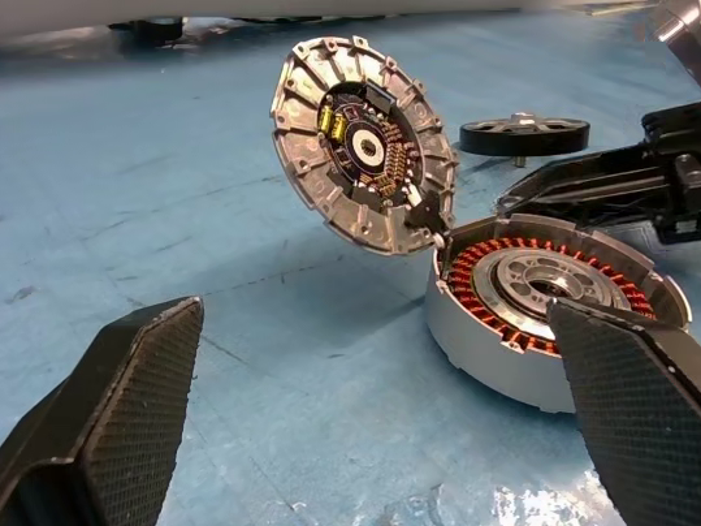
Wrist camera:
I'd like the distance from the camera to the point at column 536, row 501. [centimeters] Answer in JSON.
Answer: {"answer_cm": 15.7}
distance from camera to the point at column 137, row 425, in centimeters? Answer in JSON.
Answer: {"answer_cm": 7.2}
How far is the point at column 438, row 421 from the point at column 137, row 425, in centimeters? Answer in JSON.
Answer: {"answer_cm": 12.7}
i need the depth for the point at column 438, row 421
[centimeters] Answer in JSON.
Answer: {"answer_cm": 17.8}
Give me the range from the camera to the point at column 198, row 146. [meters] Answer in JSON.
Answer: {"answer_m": 0.345}
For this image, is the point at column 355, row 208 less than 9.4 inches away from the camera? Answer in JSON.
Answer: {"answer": true}
